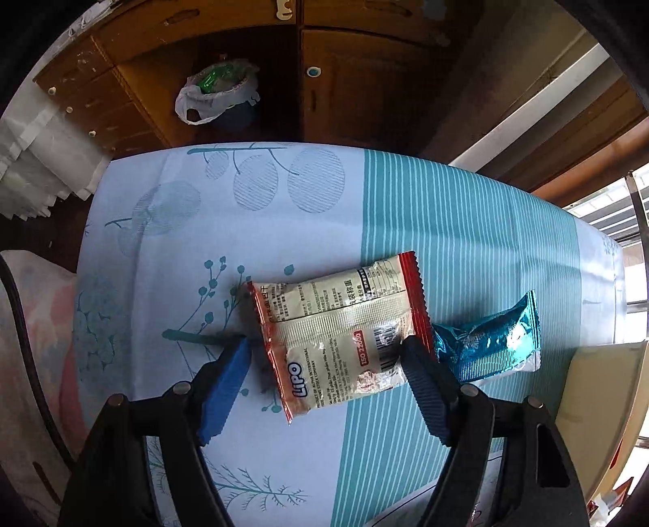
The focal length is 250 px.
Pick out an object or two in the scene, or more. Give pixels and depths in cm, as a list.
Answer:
- desk (467, 227): 13.6 cm
- blue foil packet (487, 345): 10.8 cm

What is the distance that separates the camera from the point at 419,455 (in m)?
0.116

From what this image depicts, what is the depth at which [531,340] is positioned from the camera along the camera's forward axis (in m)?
0.107

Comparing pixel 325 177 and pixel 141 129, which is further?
pixel 141 129

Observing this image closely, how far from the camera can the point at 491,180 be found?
14.4cm

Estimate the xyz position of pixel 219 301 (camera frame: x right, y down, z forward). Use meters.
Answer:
(-0.054, 0.014, 0.123)

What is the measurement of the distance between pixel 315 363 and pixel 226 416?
4.6 centimetres

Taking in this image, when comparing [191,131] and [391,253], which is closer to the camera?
[391,253]

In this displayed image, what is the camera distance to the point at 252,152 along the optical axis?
13.5cm

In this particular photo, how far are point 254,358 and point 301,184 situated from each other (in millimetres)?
97

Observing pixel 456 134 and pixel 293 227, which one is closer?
pixel 293 227

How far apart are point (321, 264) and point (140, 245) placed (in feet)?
0.370

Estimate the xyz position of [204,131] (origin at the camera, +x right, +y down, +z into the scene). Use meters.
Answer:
(-0.473, -0.575, 0.797)

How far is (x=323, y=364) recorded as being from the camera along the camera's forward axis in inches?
4.22

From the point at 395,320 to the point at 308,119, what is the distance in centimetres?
69.2

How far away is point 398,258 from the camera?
0.119m

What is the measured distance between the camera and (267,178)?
133mm

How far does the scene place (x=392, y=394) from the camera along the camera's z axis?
0.121 metres
